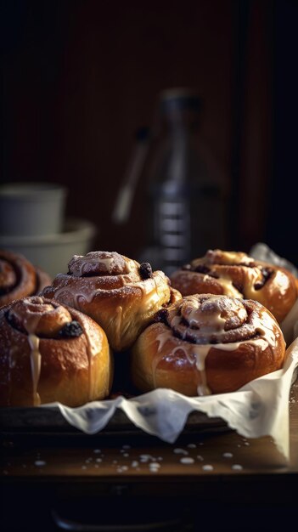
the glass milk bottle grip opening ... 3.5 in.
larger camera distance the glazed cinnamon roll seen at (207, 345) or the glass milk bottle ... The glass milk bottle.
the glazed cinnamon roll seen at (207, 345) long side ... 3.6 in.
